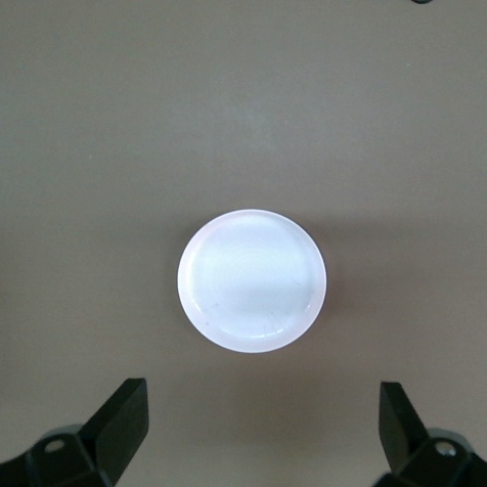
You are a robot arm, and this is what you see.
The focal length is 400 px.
Q1. What's the lateral misalignment of the white plate located at (253, 276) relative to the jaws? Roughly is fine.
A1. 0.04 meters left, approximately.

Q2. How far must the end effector move forward until its tips are level with the white plate located at (253, 276)? Roughly is fine.
A2. Around 0.34 meters forward.

